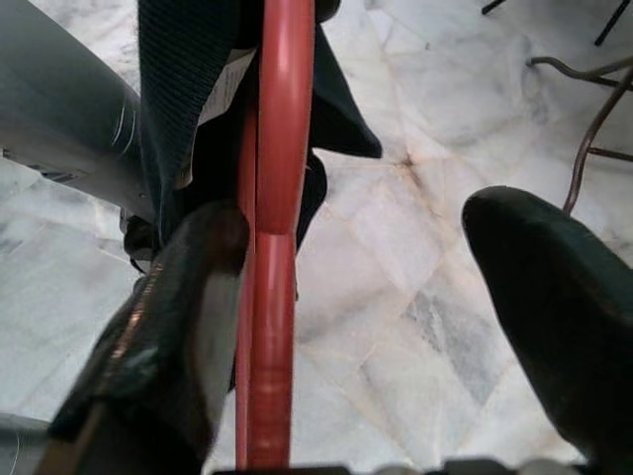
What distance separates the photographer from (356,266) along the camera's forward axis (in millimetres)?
886

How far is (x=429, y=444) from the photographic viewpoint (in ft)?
2.47

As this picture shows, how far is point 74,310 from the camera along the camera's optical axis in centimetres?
76.7

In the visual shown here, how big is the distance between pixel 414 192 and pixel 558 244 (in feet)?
3.12

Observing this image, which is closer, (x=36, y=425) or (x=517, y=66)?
(x=36, y=425)

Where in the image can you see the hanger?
(272, 248)

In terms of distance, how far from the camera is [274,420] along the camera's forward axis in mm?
92

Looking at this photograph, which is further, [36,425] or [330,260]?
[330,260]

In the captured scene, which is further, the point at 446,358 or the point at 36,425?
the point at 446,358

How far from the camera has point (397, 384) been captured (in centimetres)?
79.2

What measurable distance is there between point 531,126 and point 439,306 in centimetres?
66.1

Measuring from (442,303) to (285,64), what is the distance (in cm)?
86.9

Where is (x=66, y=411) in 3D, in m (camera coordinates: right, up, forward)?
(-0.036, -0.026, 0.057)

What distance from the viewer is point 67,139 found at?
252 mm

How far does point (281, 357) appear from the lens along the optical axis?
0.324ft

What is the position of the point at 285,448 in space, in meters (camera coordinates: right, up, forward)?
(-0.007, -0.050, 0.091)

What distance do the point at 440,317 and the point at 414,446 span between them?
0.875 feet

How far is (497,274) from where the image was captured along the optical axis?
0.291ft
